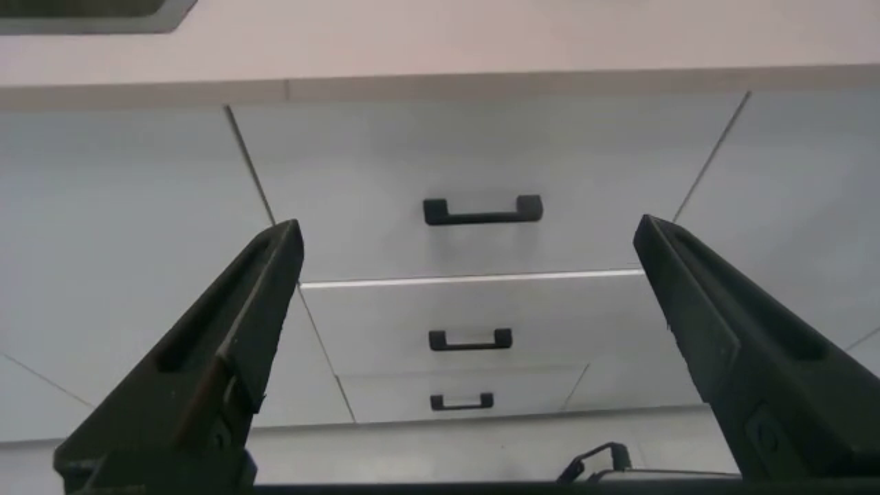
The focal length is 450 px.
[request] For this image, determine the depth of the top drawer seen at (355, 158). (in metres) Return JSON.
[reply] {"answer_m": 0.324}
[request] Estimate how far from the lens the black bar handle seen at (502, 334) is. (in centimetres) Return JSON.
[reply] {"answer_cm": 54.3}
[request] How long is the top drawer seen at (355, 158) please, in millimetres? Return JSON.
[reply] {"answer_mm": 344}
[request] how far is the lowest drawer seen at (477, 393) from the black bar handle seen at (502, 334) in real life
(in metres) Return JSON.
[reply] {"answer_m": 0.205}
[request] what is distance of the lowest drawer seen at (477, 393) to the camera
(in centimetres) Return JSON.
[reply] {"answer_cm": 70.6}
